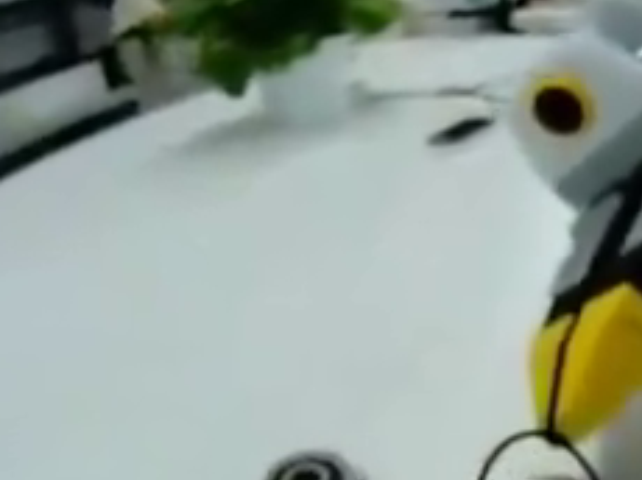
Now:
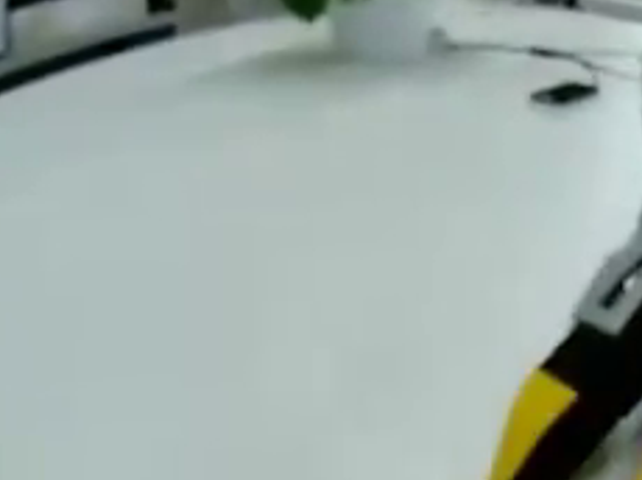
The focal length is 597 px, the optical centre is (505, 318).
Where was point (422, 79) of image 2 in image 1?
[341, 135]
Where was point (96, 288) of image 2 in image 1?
[79, 346]
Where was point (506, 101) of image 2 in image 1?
[409, 146]
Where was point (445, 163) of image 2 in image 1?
[343, 212]
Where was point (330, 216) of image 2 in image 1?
[248, 270]
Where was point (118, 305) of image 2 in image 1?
[96, 355]
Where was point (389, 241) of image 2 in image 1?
[288, 283]
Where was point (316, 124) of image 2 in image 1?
[246, 192]
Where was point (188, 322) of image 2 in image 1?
[144, 360]
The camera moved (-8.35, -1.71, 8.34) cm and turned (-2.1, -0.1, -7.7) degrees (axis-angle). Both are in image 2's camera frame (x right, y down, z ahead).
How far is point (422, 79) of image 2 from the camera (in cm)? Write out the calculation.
Same point in image 1: (341, 135)
Lens distortion: too large to triangulate
Estimated depth ~ 65.9 cm
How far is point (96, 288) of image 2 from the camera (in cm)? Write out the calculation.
Same point in image 1: (79, 346)
Lens distortion: too large to triangulate
Estimated depth ~ 25.6 cm
